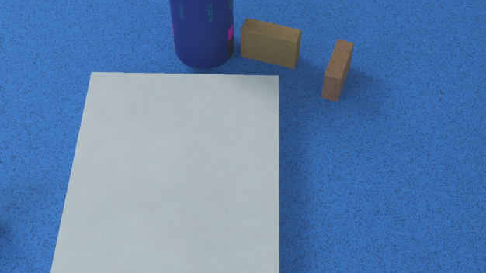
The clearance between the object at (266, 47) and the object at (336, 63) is 3.9 cm.
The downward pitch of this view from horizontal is 52 degrees.
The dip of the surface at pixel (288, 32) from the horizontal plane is 0 degrees.
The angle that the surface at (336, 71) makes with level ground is 0 degrees.
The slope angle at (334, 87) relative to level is 90 degrees.
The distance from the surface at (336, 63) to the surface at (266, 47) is 8.2 cm.
